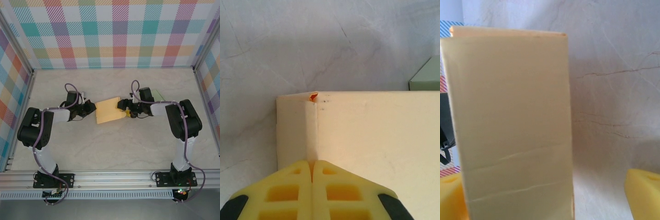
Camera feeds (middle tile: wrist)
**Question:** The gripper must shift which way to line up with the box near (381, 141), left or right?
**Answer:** right

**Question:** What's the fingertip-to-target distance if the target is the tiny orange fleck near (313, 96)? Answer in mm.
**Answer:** approximately 35 mm

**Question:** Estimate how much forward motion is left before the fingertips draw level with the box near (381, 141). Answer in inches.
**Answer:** approximately 0.8 in

